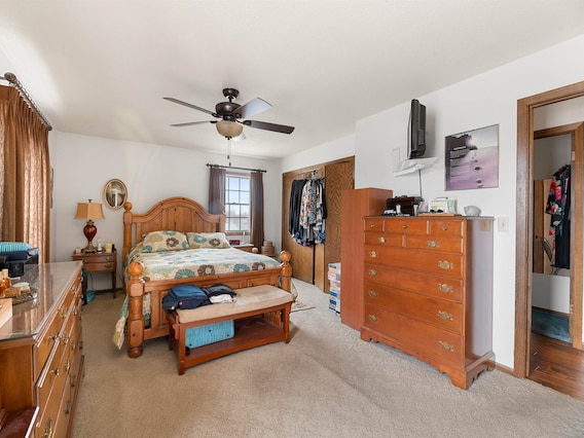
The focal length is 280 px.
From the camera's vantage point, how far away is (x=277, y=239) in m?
6.20

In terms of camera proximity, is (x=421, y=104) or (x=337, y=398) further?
(x=421, y=104)

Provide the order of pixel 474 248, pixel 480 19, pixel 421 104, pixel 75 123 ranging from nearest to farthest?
pixel 480 19, pixel 474 248, pixel 421 104, pixel 75 123

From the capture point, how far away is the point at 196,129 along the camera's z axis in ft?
13.0

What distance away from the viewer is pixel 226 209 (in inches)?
223

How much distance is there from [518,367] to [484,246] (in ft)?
3.24

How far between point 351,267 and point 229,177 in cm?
341

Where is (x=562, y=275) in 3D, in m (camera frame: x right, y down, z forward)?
(3.33, 0.69, 3.64)

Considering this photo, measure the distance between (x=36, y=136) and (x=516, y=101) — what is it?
14.1 feet

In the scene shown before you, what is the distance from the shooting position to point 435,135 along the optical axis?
2.90m

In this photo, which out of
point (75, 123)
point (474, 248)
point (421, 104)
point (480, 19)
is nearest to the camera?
point (480, 19)

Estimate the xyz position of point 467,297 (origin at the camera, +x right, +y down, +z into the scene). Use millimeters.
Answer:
(1327, 600, 2212)

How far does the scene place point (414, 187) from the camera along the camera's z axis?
3060 mm

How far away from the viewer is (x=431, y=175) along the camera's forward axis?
9.61ft

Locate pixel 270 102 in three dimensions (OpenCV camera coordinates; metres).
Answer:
(-0.24, -1.28, 3.08)

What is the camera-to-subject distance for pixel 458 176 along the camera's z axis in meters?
2.70

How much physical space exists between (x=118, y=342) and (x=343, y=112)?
334cm

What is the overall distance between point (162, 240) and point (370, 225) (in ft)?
10.2

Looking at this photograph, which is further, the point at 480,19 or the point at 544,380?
the point at 544,380

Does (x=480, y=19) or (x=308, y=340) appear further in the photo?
(x=308, y=340)

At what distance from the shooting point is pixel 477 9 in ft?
5.79

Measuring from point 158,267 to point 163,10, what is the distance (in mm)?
2089

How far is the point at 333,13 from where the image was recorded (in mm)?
1758
